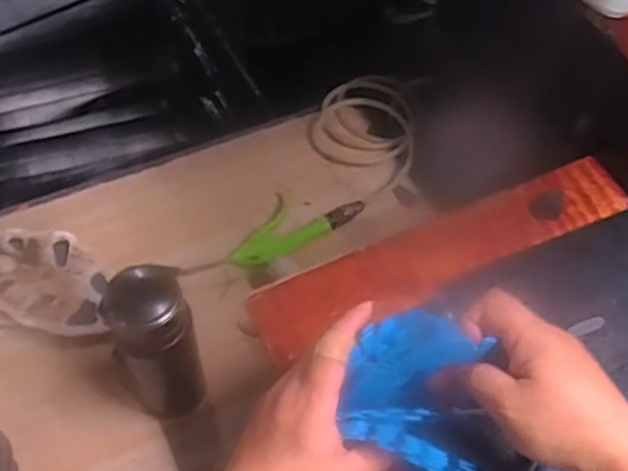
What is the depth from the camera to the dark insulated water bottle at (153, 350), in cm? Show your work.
Edges: (129, 266), (175, 417)
Real size across the view ≈ 15.4 cm
Apparent size = sqrt((175 - 129)^2 + (417 - 266)^2) = 158 px
Focal length ≈ 650 px
Depth = focal length * real size / apparent size = 650 * 15.4 / 158 = 63.4 cm
